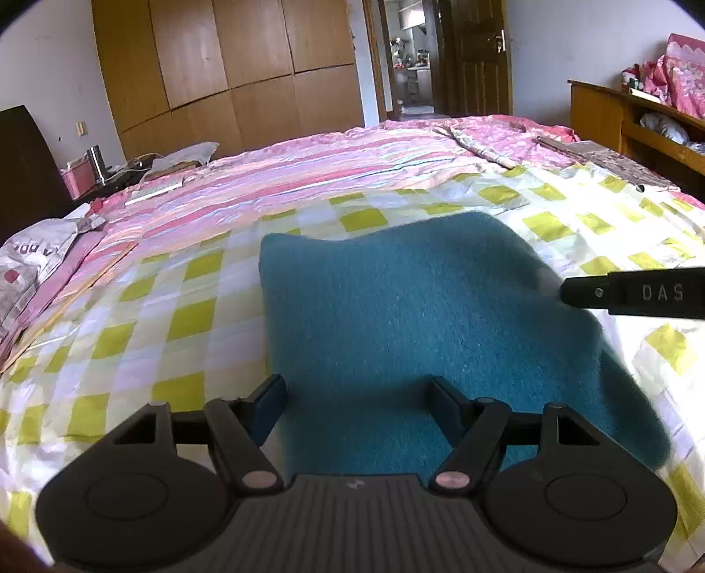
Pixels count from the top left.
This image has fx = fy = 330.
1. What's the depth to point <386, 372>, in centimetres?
around 15 centimetres
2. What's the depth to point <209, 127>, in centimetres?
around 173 centimetres
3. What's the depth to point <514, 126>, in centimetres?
around 93 centimetres
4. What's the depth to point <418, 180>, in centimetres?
around 56 centimetres
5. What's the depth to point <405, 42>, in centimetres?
around 395 centimetres
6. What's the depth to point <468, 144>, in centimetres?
around 70 centimetres
